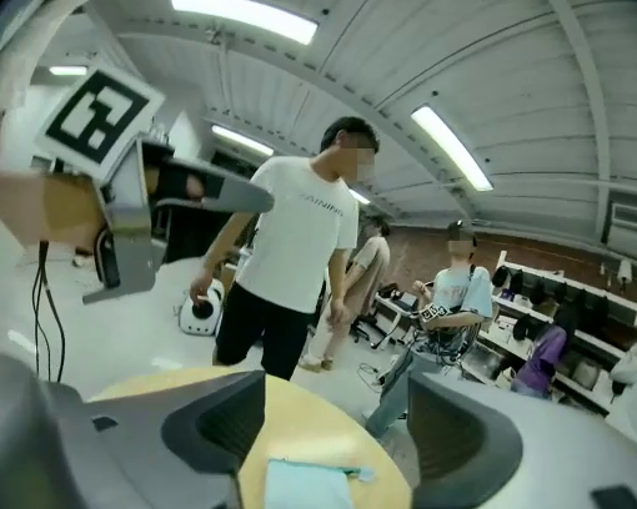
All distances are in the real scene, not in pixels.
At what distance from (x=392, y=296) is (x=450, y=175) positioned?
2372 millimetres

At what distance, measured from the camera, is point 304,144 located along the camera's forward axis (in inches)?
136.25

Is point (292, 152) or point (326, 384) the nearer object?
point (326, 384)

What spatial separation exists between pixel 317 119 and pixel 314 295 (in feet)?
9.268

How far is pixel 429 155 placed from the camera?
2.223 meters

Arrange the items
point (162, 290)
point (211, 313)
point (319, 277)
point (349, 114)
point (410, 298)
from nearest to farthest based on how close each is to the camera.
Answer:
point (319, 277)
point (211, 313)
point (162, 290)
point (349, 114)
point (410, 298)

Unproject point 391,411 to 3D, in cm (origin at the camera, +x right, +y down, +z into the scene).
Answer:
(47.9, 103.2, 93.7)

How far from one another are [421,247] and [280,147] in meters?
3.547

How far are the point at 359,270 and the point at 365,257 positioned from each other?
124mm

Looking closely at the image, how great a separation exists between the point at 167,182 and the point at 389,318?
13.362ft

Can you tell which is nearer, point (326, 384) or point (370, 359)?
point (326, 384)

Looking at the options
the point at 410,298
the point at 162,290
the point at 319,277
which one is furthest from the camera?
the point at 410,298

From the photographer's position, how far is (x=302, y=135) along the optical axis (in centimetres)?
317.2

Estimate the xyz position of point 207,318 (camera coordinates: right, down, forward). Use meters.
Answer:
(-0.969, 0.531, 1.454)

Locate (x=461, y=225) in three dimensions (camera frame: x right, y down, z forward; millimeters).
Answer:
(892, -211, 1009)

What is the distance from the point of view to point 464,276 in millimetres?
942

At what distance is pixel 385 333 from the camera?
3541 mm

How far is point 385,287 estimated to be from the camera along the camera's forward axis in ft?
13.075

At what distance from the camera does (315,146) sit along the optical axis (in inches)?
133.81

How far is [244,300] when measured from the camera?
2.427 ft

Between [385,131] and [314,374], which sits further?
[385,131]

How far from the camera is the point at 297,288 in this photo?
0.764m

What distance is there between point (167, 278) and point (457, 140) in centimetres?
359.6
